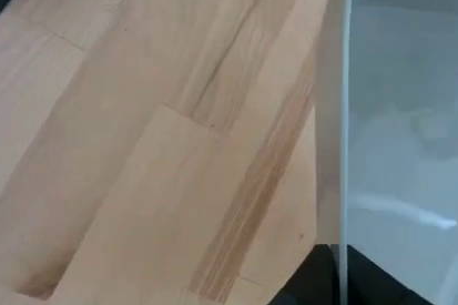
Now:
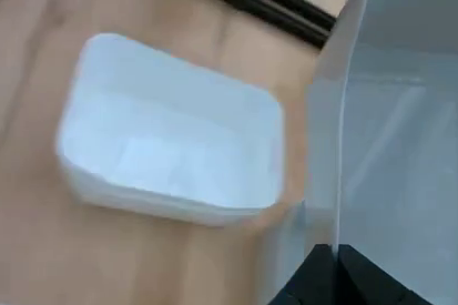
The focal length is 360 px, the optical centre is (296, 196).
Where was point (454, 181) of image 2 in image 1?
out of view
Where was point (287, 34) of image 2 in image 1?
out of view
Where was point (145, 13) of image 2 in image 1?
out of view
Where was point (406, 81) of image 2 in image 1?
out of view
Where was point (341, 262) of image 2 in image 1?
on the gripper
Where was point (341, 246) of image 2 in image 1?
on the gripper
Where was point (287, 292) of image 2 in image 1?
on the gripper
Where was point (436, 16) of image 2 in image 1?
out of view
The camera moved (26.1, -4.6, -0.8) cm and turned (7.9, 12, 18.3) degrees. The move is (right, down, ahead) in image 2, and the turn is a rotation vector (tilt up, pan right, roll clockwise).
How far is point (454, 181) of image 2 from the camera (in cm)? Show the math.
Same point in image 1: out of view, so can't triangulate
Depth ≈ 19.2 cm
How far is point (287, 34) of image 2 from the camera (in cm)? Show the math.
Same point in image 1: out of view, so can't triangulate
Depth ≈ 58.8 cm
